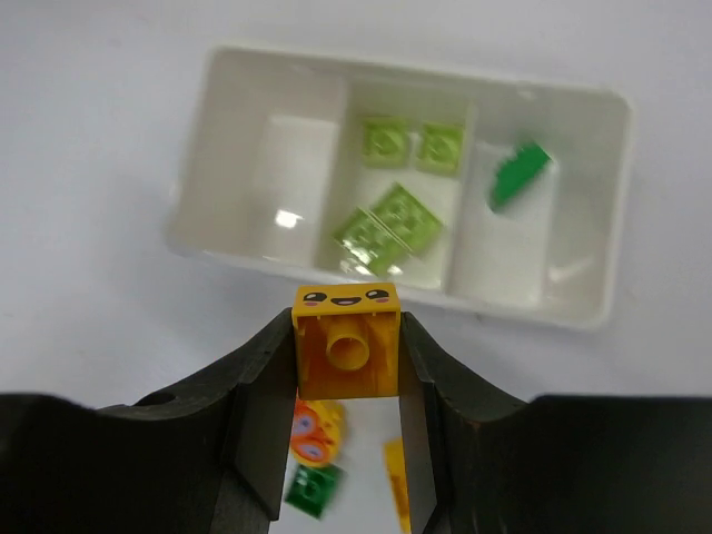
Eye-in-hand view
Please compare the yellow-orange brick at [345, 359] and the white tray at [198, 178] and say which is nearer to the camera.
The yellow-orange brick.
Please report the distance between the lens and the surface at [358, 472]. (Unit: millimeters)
333 millimeters.
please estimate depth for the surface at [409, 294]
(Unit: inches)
9.8 inches.
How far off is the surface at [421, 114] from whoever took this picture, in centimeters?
31.8 centimeters.
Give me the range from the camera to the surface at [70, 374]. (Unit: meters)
0.364 meters.
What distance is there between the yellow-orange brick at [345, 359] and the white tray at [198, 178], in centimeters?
20.6 centimeters.
